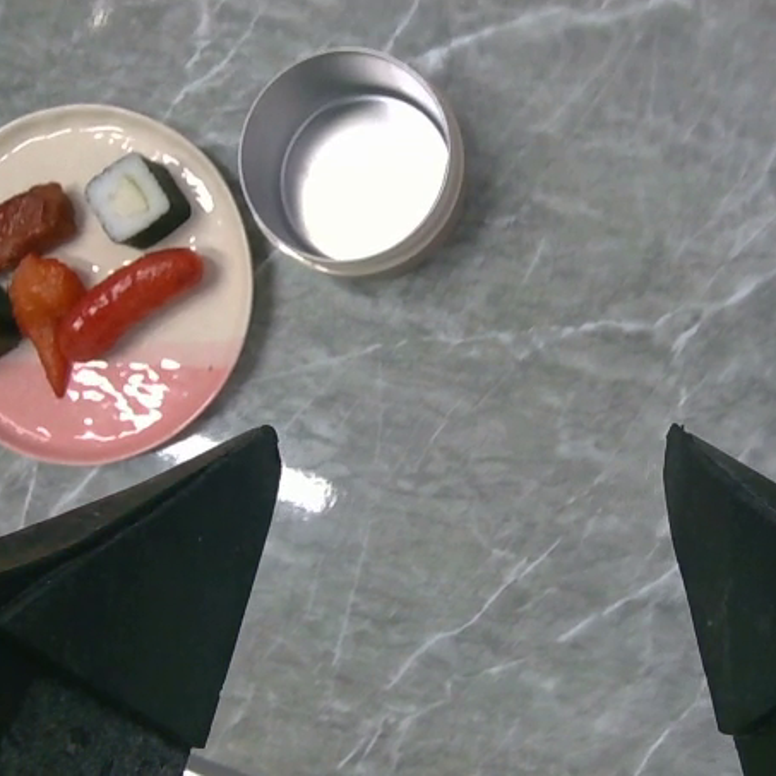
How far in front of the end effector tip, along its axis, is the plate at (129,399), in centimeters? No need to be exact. 15 cm
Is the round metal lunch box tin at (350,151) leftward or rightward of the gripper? left
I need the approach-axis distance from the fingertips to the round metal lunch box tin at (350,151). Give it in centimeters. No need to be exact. 26 cm
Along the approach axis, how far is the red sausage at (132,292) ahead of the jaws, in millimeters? 181 mm
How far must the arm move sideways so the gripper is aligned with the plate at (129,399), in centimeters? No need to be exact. 21 cm to the left
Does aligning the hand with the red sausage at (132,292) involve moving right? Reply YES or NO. NO
